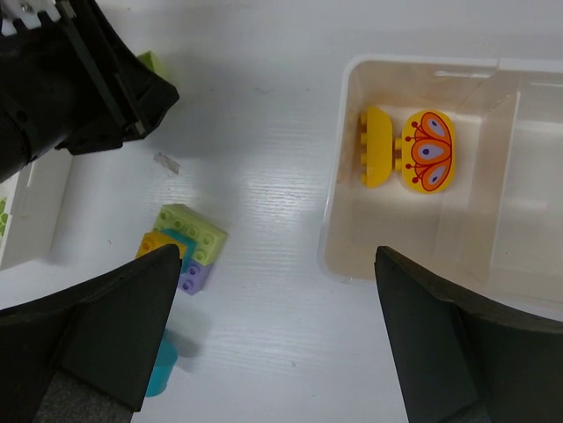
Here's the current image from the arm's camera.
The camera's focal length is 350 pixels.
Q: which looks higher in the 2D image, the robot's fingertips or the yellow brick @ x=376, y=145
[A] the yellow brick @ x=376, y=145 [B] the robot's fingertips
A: [A] the yellow brick @ x=376, y=145
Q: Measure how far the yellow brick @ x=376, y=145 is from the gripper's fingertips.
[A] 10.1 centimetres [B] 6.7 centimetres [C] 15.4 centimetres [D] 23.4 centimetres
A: [C] 15.4 centimetres
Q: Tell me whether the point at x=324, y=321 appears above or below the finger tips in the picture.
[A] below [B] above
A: [A] below
